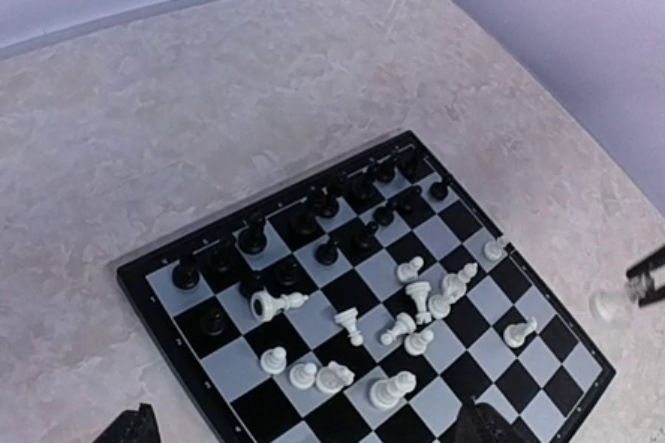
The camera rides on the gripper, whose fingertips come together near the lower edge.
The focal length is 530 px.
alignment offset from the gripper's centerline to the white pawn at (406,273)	Right by 7.6 centimeters, then down by 13.7 centimeters
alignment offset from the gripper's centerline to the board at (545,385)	Right by 18.4 centimeters, then down by 20.8 centimeters
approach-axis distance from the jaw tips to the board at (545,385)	17.7 centimeters
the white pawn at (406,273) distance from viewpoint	36.6 centimeters
